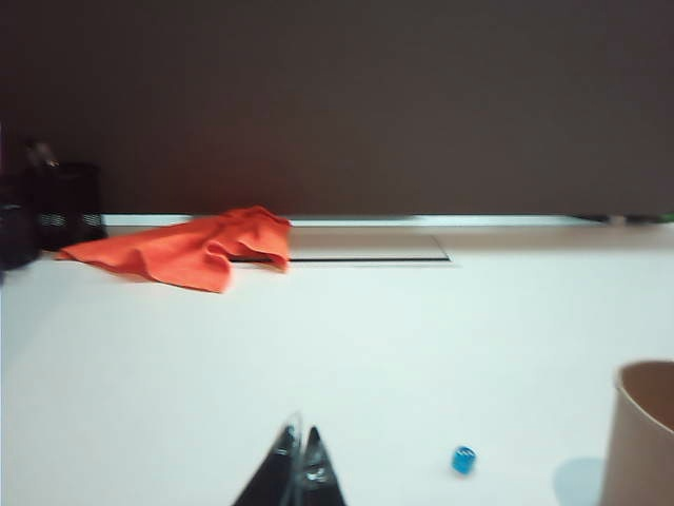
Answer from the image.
* **gripper-frame vertical shift to the blue die:** 185 mm down
* **tool tip to the blue die along axis:** 142 mm
* **side offset the blue die:** 83 mm right
